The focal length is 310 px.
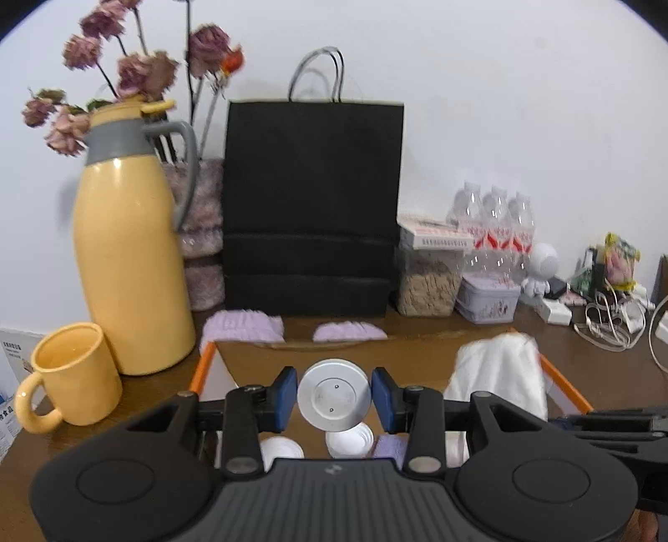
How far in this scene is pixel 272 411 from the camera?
10.2cm

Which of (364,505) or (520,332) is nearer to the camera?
(364,505)

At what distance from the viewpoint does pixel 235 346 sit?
0.912 feet

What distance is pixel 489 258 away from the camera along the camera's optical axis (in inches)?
20.67

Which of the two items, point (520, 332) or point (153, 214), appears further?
point (520, 332)

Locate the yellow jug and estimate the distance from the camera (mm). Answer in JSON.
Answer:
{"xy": [129, 259], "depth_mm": 267}

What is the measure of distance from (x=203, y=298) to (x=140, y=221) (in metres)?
0.21

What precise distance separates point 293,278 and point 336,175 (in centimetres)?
16.1

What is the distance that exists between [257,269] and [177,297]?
0.14 meters

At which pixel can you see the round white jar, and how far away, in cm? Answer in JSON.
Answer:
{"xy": [334, 394], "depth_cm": 14.9}

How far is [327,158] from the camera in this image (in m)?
0.39

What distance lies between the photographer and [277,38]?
0.38 metres

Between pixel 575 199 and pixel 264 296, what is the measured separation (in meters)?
0.70

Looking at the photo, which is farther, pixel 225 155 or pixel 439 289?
pixel 439 289

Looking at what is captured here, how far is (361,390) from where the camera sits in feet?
0.49

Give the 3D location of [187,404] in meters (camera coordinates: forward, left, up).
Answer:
(0.090, 0.048, -0.034)

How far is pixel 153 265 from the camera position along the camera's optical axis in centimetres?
29.0

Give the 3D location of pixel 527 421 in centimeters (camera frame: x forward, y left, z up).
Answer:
(7.5, -5.8, -3.6)

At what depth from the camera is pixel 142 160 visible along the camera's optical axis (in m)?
0.26
